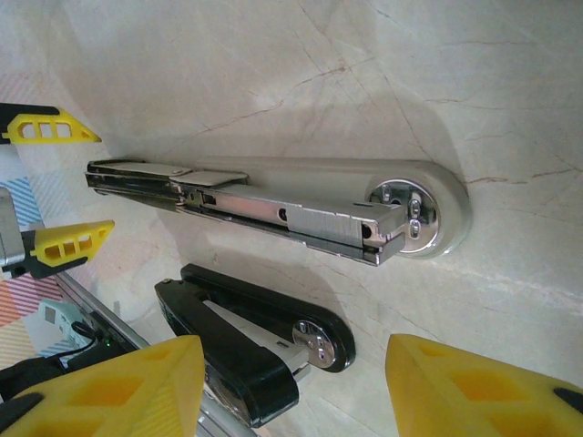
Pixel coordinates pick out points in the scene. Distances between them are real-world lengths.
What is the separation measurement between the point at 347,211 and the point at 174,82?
0.496 ft

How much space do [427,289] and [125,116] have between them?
246mm

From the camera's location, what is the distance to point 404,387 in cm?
8.0

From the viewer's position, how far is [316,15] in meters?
0.137

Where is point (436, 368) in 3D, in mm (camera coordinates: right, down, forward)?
(30, 29, 71)

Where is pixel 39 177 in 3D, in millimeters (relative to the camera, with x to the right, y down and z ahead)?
(-365, -62, 523)

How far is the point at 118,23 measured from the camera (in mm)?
234

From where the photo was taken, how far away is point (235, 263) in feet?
0.770

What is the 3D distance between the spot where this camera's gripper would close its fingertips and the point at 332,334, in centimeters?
9.3

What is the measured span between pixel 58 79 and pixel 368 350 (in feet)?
1.207

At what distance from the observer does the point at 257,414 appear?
15.1 centimetres

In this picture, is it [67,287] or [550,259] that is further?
[67,287]

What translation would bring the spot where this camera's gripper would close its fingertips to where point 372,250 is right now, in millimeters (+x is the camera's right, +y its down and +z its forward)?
(26, -25, 24)

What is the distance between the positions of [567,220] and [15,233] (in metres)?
0.246

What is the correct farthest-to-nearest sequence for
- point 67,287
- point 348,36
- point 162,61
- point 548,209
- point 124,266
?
point 67,287 > point 124,266 > point 162,61 > point 348,36 > point 548,209

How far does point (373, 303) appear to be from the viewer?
16.5 cm

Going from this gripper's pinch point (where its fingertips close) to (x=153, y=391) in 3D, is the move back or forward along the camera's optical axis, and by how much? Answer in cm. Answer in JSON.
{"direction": "back", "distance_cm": 2.9}

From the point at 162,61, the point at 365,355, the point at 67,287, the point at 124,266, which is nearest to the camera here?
the point at 365,355

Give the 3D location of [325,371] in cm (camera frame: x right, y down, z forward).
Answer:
(2.2, 8.8, 20.7)

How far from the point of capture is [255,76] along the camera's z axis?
0.551 ft

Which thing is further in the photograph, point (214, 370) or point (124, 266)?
point (124, 266)

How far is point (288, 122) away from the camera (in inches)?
6.44

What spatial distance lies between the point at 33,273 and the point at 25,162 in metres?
0.407

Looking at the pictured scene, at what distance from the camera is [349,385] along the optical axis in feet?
0.646

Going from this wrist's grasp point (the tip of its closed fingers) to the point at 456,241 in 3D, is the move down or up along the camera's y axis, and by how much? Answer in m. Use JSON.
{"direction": "up", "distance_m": 0.027}

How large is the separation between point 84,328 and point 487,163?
0.644m

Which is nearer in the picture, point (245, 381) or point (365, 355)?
point (245, 381)
